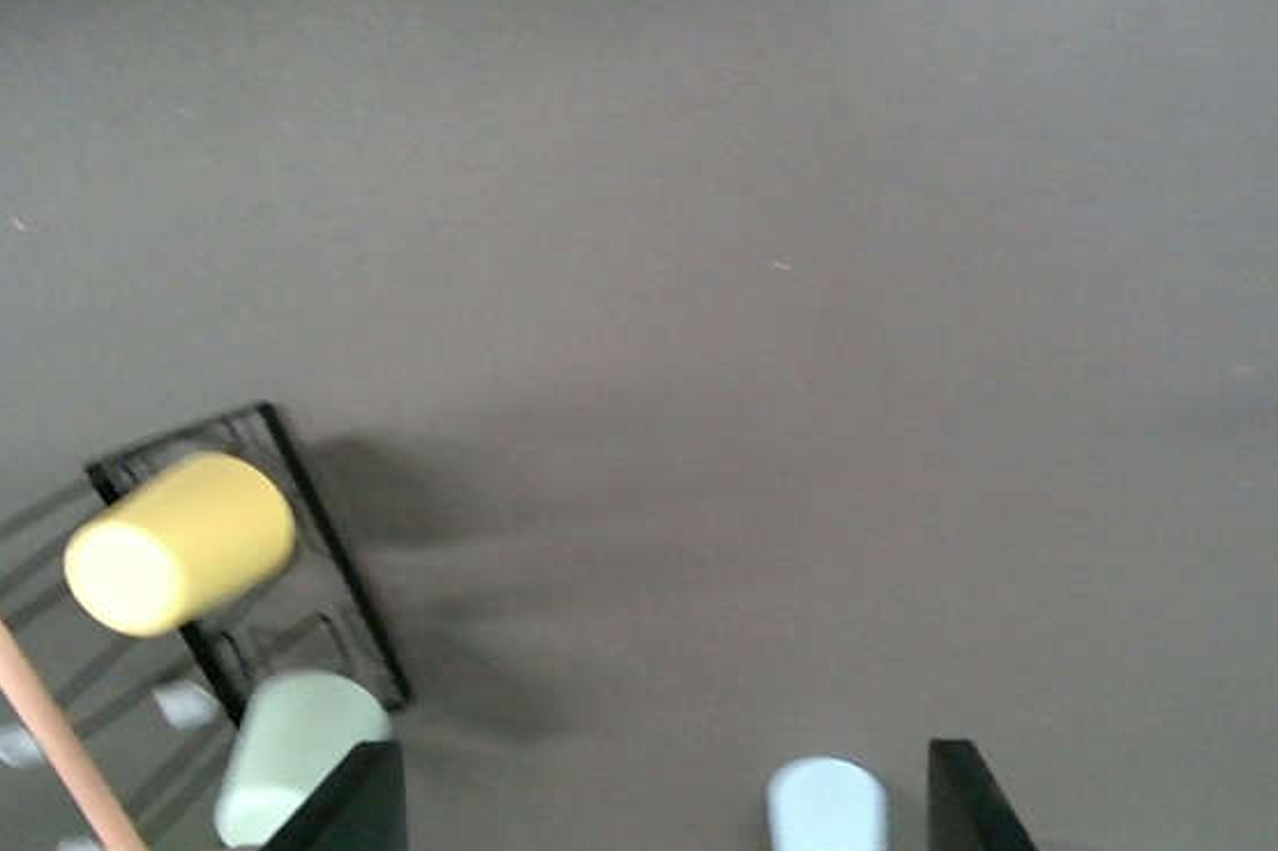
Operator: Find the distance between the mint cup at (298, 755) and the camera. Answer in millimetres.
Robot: 476 millimetres
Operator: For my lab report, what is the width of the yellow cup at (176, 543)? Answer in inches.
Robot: 2.9 inches
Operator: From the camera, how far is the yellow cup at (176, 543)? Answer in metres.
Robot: 0.438 metres
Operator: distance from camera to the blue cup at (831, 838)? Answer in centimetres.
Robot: 55.5 centimetres
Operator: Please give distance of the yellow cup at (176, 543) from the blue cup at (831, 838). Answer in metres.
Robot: 0.409 metres
